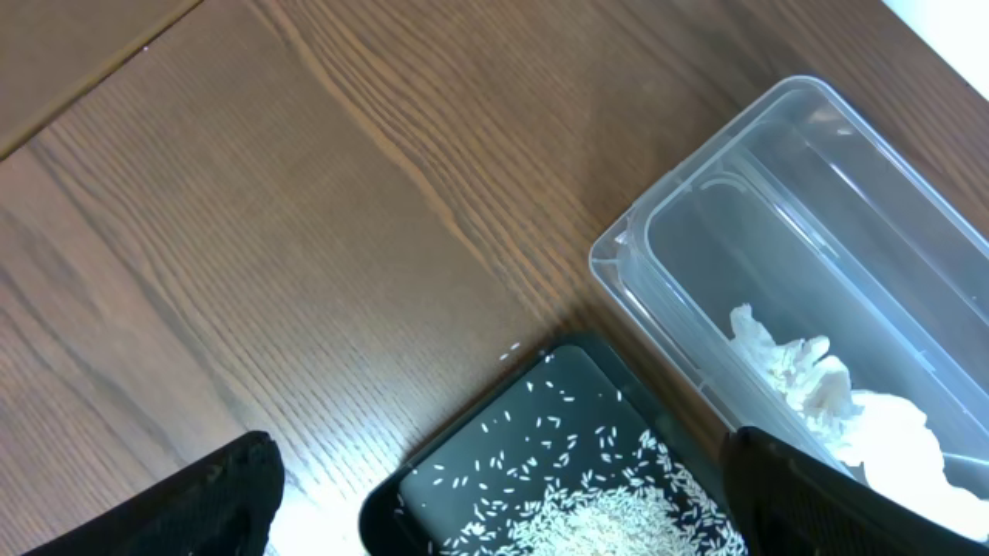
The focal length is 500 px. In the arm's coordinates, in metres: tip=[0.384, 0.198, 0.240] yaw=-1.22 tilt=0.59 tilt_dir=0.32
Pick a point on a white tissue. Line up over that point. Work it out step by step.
White tissue: pixel (867, 423)
Spot straight below the gripper: (488, 375)
Offset right in the picture ≈ 0.227 m
Offset up in the picture ≈ -0.026 m
Picture right, in the arm's axes = (cos(yaw), sin(yaw)) = (cos(-1.22), sin(-1.22)) = (0.344, -0.939)
Picture up, in the arm's axes = (-sin(yaw), cos(yaw)) = (0.939, 0.344)
Move = offset right · picture right + offset up · picture up = 0.227 · (0.344, -0.939) + (-0.026) · (0.939, 0.344) = (0.054, -0.222) m
Goal = tip + move = (0.384, 0.198) + (0.054, -0.222) = (0.438, -0.024) m
Distance to move = √(0.054² + (-0.222)²) = 0.228 m
Lined up before the move (within 0.02 m)? 0.228 ≥ 0.02, so no
